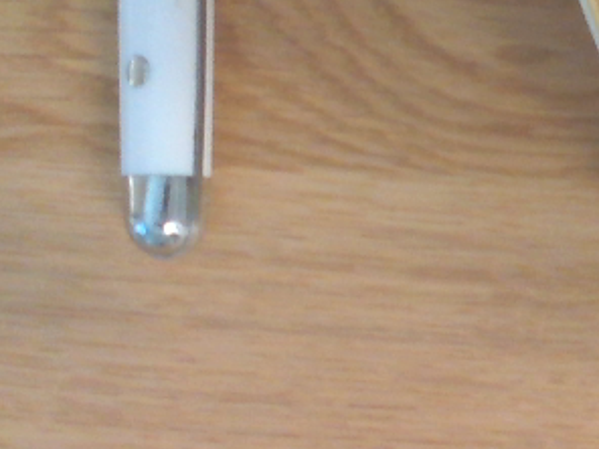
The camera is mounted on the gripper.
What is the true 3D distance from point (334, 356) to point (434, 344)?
0.017 m
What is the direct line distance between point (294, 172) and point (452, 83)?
0.031 m
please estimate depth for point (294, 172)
0.208 m
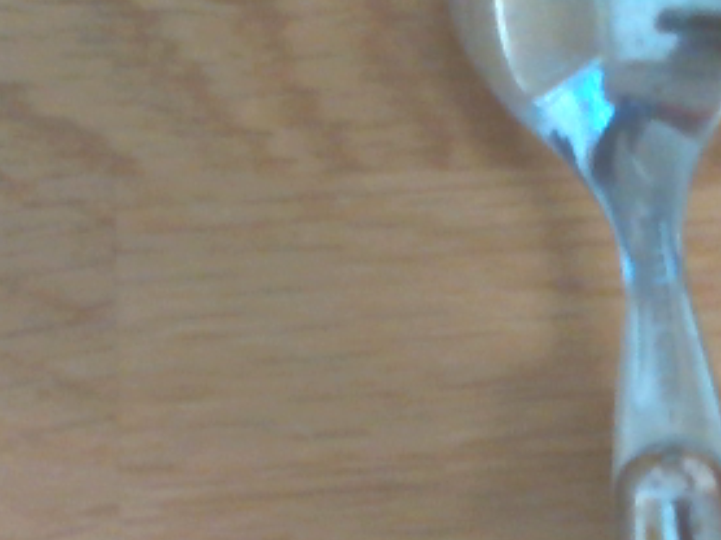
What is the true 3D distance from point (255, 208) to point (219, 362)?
0.015 m
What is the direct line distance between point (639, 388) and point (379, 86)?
0.038 m
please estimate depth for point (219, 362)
0.152 m
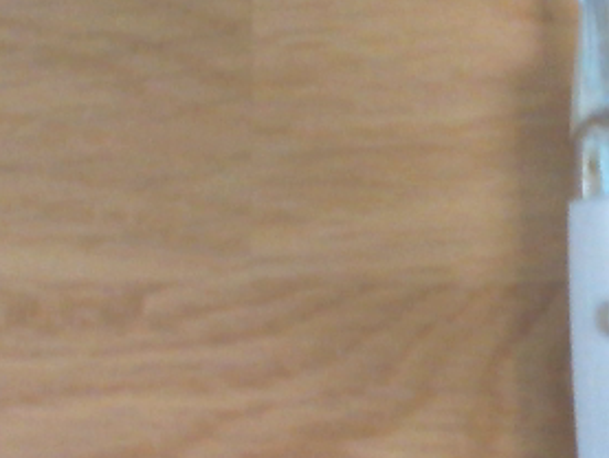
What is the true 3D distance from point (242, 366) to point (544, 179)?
0.053 m
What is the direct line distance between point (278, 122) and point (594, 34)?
0.048 m
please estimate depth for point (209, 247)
0.198 m
